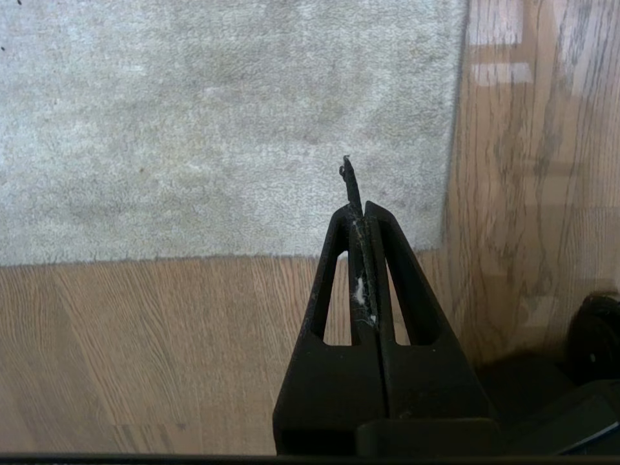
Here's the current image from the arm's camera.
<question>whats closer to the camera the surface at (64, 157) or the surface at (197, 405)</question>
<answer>the surface at (64, 157)</answer>
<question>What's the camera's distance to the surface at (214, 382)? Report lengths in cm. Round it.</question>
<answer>approximately 59cm</answer>
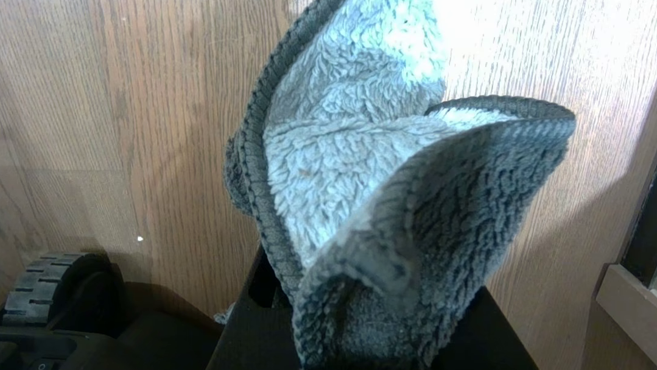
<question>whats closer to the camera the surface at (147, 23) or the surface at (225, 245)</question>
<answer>the surface at (147, 23)</answer>
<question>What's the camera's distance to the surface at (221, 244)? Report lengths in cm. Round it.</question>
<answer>approximately 51cm</answer>
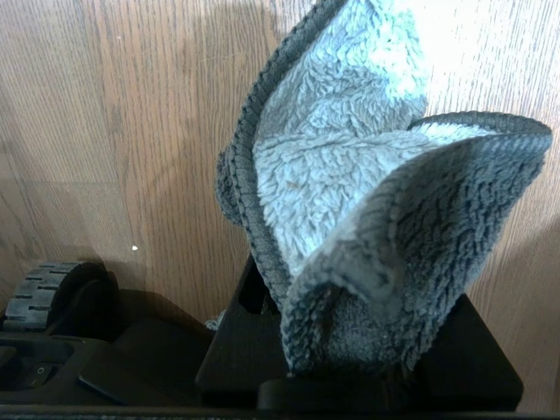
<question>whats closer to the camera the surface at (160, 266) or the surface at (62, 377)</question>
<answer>the surface at (62, 377)</answer>
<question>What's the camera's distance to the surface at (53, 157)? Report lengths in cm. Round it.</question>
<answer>approximately 49cm</answer>
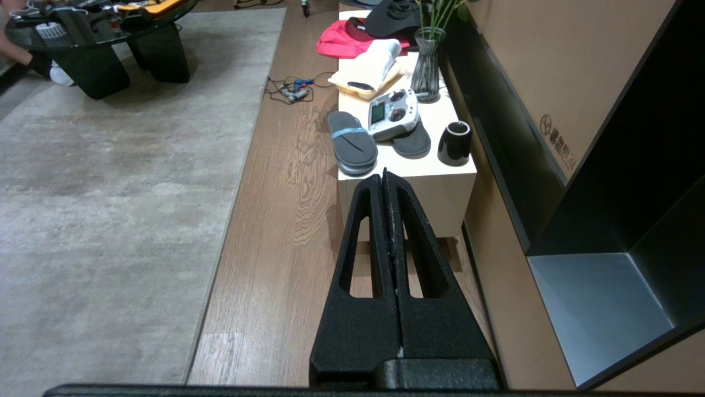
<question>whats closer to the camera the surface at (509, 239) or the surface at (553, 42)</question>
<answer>the surface at (553, 42)</answer>
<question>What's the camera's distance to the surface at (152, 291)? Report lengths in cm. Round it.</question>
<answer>approximately 120cm</answer>
